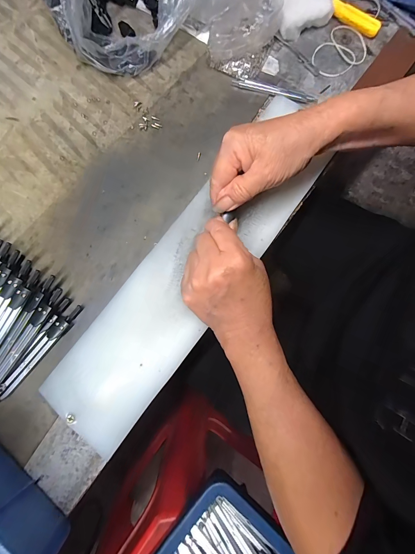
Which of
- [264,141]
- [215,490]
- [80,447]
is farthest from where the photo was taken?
[215,490]

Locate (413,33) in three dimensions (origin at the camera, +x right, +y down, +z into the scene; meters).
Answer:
(0.244, -0.289, 0.317)

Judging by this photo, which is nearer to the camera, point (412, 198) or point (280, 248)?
point (280, 248)

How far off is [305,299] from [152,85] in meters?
0.357

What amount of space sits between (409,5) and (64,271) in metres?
0.504

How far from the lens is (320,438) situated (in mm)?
233

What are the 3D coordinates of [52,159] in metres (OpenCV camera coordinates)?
(-0.182, -0.139, 0.311)

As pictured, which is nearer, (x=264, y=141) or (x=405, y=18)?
(x=264, y=141)

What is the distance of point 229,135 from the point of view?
0.218 m

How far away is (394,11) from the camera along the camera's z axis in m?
0.319

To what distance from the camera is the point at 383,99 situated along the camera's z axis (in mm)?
212

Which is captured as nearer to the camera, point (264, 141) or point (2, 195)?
point (264, 141)

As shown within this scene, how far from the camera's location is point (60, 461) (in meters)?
0.264

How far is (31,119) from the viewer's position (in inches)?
12.44

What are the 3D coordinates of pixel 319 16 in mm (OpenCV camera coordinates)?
(132, -308, 311)

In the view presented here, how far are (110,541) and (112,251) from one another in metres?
0.695

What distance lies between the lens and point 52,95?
0.321 m

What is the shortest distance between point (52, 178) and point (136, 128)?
0.114m

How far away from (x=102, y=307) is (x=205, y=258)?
127 mm

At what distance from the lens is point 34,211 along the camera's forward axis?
0.992 ft

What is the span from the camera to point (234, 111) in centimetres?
31.3

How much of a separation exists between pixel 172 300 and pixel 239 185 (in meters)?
0.127

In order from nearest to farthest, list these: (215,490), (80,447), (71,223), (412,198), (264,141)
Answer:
(264,141)
(80,447)
(71,223)
(215,490)
(412,198)
